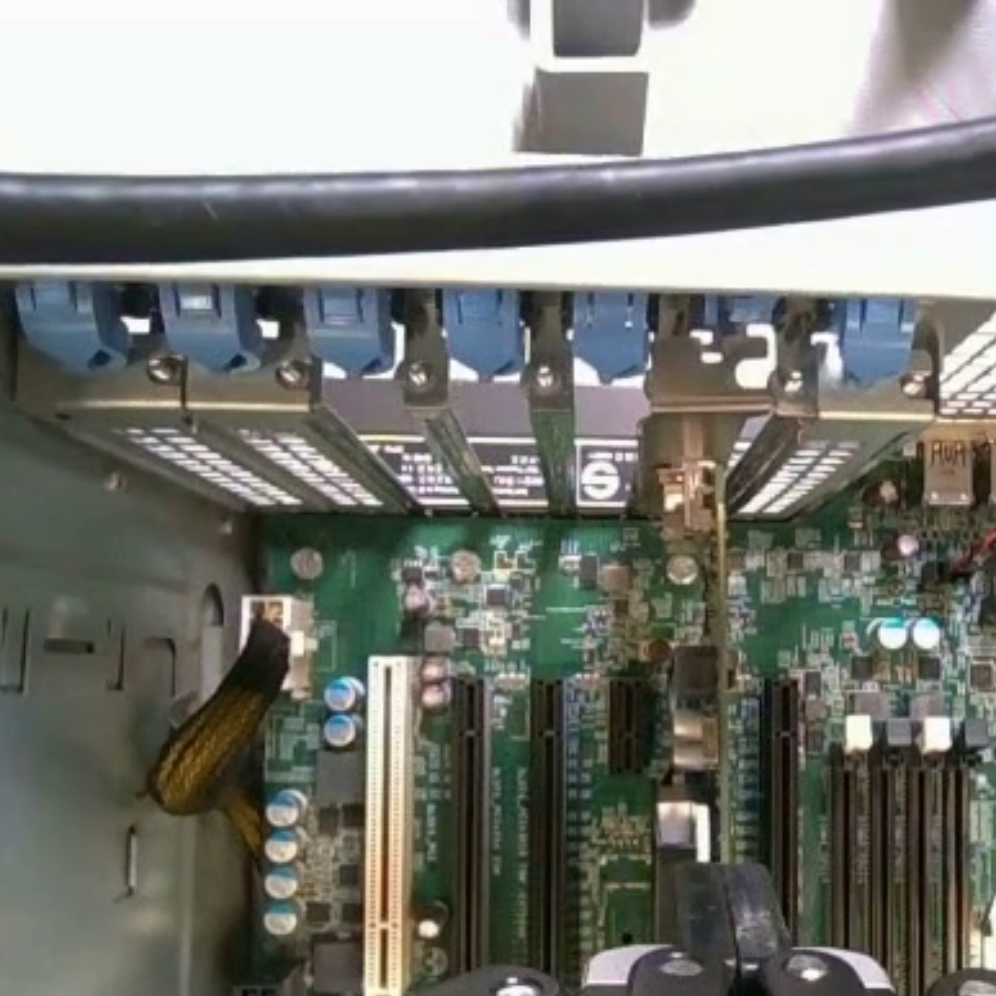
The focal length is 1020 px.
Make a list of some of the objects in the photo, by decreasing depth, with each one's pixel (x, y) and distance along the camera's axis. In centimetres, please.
1. black memory slot: [840, 775]; 27.3 cm
2. black memory slot: [878, 904]; 27.1 cm
3. black memory slot: [781, 698]; 26.6 cm
4. black memory slot: [469, 709]; 26.4 cm
5. blue capacitor: [346, 693]; 26.3 cm
6. black memory slot: [546, 791]; 26.3 cm
7. blue capacitor: [286, 806]; 26.0 cm
8. black yellow cable bundle: [194, 770]; 20.0 cm
9. blue plastic clip: [729, 315]; 15.9 cm
10. blue plastic clip: [876, 335]; 15.6 cm
11. blue plastic clip: [611, 330]; 15.3 cm
12. blue plastic clip: [485, 330]; 15.2 cm
13. blue plastic clip: [348, 328]; 15.0 cm
14. blue plastic clip: [217, 328]; 14.9 cm
15. blue plastic clip: [81, 328]; 14.7 cm

